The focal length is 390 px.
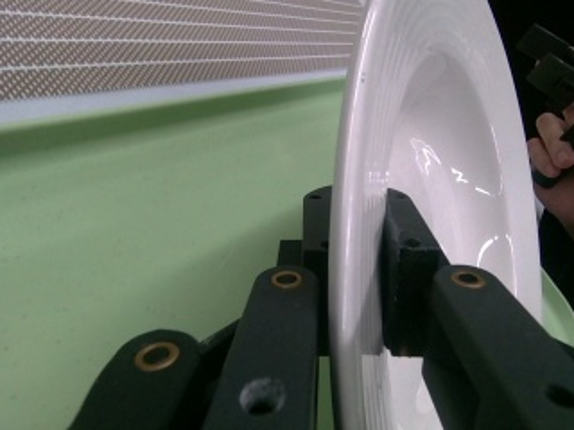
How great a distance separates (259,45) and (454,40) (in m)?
0.130

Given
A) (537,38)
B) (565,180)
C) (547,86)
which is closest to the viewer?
(547,86)

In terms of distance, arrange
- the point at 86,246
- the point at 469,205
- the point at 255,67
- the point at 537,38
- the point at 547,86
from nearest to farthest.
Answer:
the point at 86,246 → the point at 469,205 → the point at 255,67 → the point at 547,86 → the point at 537,38

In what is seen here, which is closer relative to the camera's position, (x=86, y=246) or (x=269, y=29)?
(x=86, y=246)

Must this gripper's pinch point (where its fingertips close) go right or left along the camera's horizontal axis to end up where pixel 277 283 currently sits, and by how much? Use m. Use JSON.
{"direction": "left", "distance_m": 0.019}

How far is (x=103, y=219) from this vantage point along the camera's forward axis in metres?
0.129

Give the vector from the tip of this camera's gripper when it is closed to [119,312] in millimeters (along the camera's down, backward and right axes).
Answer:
(27, -7, -67)

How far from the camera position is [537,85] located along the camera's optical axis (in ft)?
0.965

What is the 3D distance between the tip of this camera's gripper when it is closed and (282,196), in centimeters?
7.7

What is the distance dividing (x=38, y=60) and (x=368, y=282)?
14.6cm

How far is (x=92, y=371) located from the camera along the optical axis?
0.107m

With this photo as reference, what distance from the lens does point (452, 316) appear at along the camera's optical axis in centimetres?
6.3

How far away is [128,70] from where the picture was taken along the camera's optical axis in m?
0.171

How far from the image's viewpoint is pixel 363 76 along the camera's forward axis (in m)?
0.079

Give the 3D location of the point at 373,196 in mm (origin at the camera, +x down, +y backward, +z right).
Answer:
(-4, -87, 20)

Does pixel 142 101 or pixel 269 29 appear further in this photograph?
pixel 269 29

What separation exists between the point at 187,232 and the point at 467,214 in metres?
0.136

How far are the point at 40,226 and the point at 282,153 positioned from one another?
0.373 feet

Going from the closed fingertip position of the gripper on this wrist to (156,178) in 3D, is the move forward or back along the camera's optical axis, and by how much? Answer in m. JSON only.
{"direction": "forward", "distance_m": 0.038}

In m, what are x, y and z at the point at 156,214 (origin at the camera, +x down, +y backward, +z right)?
(0.000, -0.141, -0.046)

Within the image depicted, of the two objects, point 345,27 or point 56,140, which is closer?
point 56,140

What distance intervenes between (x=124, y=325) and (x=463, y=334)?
0.313ft

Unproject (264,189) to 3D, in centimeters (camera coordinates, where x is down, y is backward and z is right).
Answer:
(-1.2, -18.0, -1.0)

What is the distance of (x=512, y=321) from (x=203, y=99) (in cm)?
15.0

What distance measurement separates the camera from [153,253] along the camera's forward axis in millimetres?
133

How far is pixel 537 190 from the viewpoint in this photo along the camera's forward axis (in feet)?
1.309

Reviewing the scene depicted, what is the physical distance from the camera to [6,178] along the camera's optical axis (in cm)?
11.8
